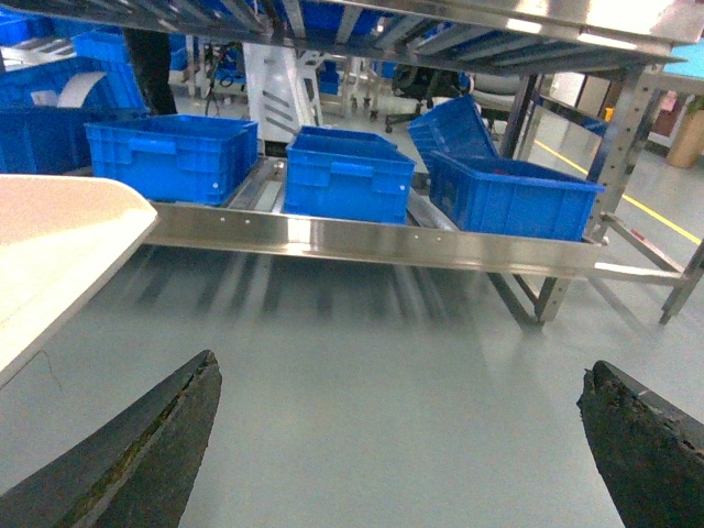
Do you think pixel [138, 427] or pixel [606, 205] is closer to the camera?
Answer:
pixel [138, 427]
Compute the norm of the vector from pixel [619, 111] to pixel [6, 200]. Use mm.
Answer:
1235 mm
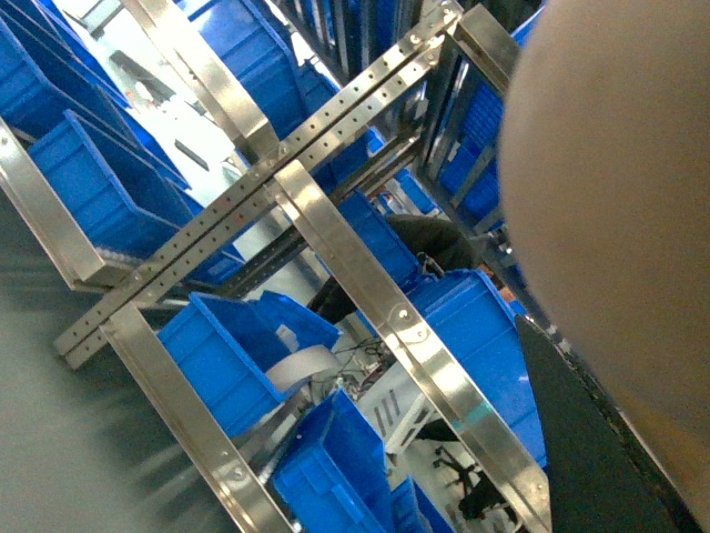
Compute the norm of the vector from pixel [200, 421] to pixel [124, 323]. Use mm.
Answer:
317 mm
